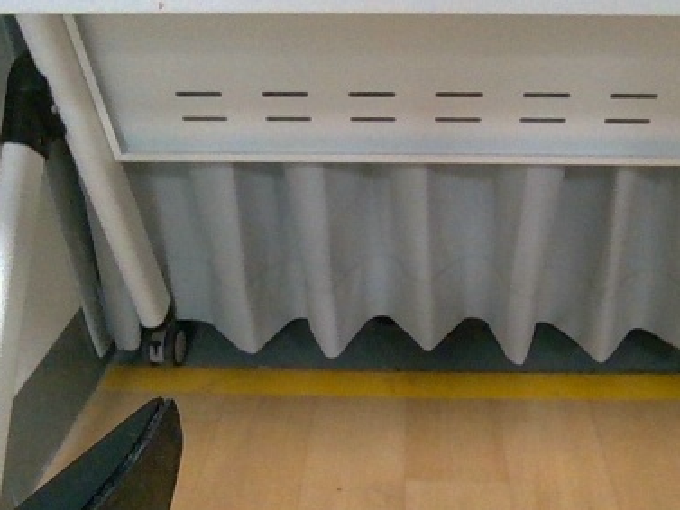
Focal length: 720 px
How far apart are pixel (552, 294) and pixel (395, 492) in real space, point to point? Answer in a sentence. The direct distance between pixel (552, 294) and pixel (395, 492) works out to 32.2 centimetres.
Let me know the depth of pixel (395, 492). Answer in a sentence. The z-distance from the camera to pixel (395, 492) is 79.4 centimetres.
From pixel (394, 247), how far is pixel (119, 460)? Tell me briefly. Straight-line distance, pixel (394, 247) to pixel (119, 460): 80.5 centimetres.
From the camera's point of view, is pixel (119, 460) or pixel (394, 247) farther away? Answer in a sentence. Measured from the camera, the farther of pixel (394, 247) and pixel (119, 460) is pixel (394, 247).
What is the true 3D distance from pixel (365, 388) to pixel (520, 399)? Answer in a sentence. As the crow flies, pixel (365, 388) to pixel (520, 399) is 19.9 centimetres.
